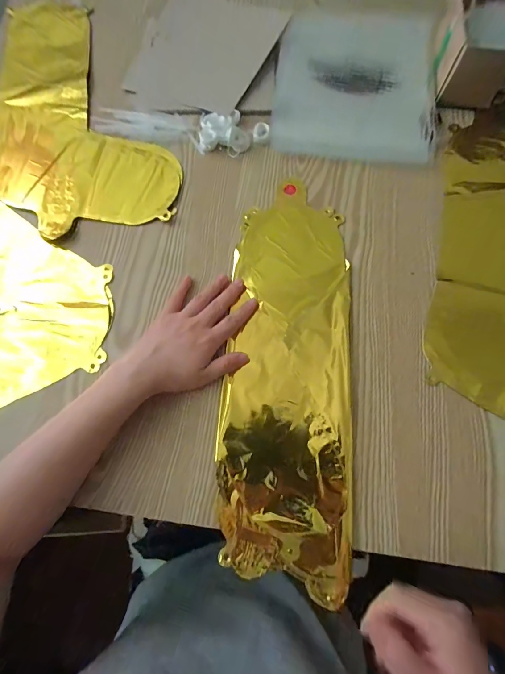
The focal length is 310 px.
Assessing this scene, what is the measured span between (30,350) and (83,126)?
314 millimetres

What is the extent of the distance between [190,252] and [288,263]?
11.9 cm

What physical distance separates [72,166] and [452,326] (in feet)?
1.685

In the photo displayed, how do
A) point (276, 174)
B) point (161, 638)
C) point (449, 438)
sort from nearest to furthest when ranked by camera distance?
1. point (161, 638)
2. point (449, 438)
3. point (276, 174)

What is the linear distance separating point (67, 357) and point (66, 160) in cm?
27.3

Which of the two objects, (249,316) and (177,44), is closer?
(249,316)

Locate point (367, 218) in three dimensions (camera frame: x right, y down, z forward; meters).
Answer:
(0.143, -0.148, 0.390)

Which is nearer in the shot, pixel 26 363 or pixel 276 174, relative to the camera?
pixel 26 363

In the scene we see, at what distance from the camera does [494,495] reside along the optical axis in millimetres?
305

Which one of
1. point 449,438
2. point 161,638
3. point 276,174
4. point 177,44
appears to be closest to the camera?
point 161,638

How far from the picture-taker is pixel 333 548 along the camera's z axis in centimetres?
28.8

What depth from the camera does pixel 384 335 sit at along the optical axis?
34.9 centimetres

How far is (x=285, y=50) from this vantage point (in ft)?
1.469

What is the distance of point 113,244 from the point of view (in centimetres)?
38.6

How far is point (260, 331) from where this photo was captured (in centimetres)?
35.1

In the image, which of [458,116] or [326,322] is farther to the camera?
[458,116]

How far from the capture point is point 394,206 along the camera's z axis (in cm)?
39.3

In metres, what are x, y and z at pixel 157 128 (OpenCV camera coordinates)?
(-0.130, -0.285, 0.429)

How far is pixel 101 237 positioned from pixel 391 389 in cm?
38.3

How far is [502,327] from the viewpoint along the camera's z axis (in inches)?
13.73

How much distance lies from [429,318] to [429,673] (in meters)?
0.290

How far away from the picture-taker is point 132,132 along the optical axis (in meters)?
0.427

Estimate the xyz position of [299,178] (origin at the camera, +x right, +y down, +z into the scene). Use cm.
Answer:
(6.1, -20.6, 40.8)
